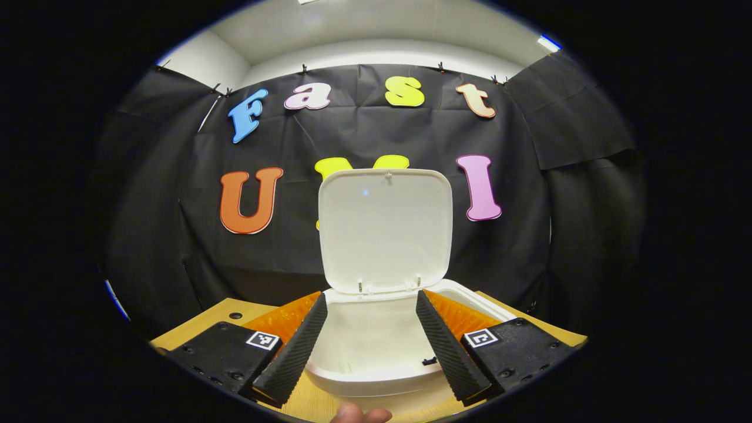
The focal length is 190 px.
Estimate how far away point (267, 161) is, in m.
0.62
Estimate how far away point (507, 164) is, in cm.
65.1
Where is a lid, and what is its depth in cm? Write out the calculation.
Position in the image: (385, 206)
Endpoints: (319, 231), (452, 231)
Size in the image = 452 − 319 = 133 px
Actual size ≈ 18.1 cm
Depth = focal length × actual size / size in the image = 190 × 18.1 / 133 = 25.9 cm
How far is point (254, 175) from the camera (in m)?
0.61
